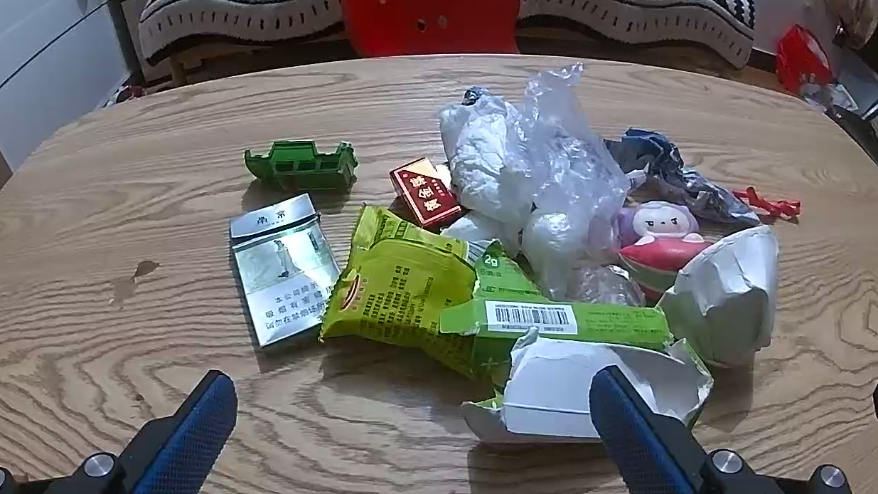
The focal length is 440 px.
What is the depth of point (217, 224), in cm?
28.4
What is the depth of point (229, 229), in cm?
26.3
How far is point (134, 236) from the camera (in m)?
0.281
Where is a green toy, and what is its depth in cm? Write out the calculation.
Location: (293, 165)
Opposite edges: (301, 140), (301, 190)
Apparent size = 190 - 140 = 50 px
True size ≈ 3.4 cm
Depth = focal length × true size / apparent size = 440 × 3.4 / 50 = 29.9 cm
